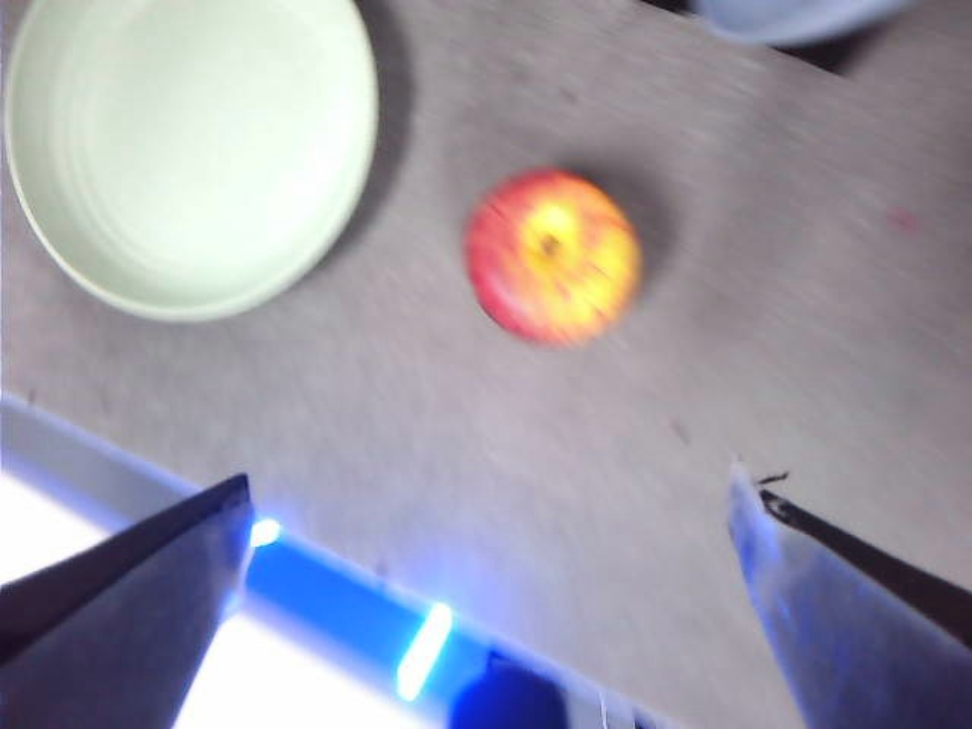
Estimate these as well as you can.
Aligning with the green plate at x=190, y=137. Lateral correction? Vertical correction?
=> 0.159 m to the left / 0.052 m up.
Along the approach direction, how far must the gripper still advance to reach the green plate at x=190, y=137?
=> 0.262 m.
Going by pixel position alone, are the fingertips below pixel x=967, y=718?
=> No.
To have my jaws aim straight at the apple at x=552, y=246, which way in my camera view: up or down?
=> Up.
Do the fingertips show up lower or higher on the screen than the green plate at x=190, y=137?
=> Lower.
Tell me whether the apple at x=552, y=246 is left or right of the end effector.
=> Right.
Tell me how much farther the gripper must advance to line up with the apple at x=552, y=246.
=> 0.152 m.
